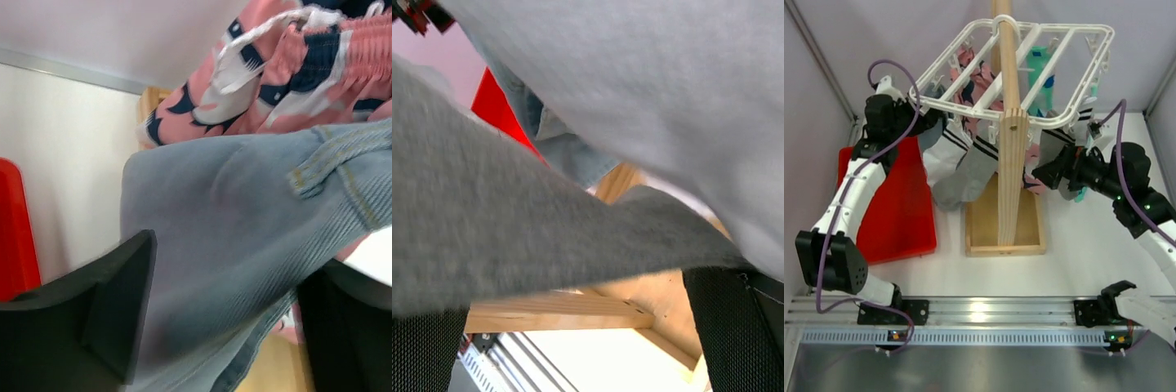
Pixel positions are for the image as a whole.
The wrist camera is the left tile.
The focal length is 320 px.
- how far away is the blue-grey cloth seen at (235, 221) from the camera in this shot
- About 13.4 cm from the camera.
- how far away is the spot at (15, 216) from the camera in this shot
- About 30.4 cm from the camera.
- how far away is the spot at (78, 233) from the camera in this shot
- About 40.0 cm from the camera.
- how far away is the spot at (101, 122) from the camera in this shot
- About 45.9 cm from the camera.
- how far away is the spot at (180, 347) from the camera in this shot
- About 11.6 cm from the camera.
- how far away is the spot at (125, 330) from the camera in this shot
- About 10.7 cm from the camera.
